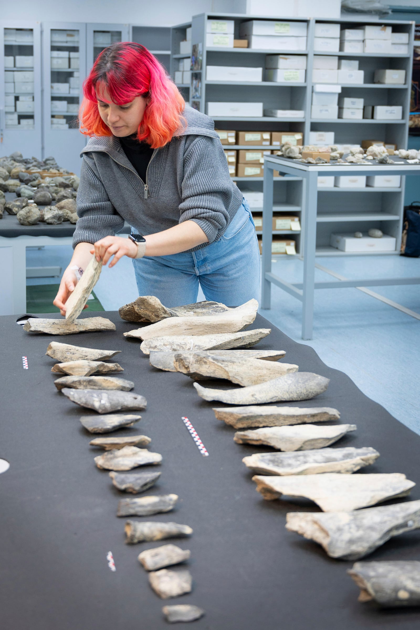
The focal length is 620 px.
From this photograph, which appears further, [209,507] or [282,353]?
[282,353]

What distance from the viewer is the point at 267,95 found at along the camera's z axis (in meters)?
6.08

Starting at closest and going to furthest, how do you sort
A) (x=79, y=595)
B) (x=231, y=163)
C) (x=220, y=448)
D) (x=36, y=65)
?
1. (x=79, y=595)
2. (x=220, y=448)
3. (x=231, y=163)
4. (x=36, y=65)

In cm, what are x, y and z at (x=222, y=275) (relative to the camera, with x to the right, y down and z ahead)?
(4, -13, 203)

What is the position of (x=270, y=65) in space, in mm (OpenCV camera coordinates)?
(570, -2338, 5777)

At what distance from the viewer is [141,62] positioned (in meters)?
1.55

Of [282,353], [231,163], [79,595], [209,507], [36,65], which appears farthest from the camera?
[36,65]

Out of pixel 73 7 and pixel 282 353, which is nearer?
pixel 282 353

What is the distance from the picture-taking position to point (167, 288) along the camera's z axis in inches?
80.0

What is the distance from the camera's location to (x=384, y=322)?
406 centimetres

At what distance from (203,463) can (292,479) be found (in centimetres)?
16

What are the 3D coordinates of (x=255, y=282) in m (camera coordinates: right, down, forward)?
(0.15, -0.11, 2.08)

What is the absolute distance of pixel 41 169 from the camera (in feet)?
16.3

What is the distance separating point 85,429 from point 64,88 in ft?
23.4

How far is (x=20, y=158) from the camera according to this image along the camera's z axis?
224 inches

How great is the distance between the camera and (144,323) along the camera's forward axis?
1.68m

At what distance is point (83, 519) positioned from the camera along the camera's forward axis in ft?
2.73

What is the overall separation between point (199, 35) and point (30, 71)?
2.70 meters

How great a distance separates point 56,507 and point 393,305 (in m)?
3.93

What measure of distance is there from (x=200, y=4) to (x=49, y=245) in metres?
5.94

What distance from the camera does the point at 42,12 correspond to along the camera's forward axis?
23.8ft

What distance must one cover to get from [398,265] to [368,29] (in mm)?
2205

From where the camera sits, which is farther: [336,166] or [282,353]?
[336,166]
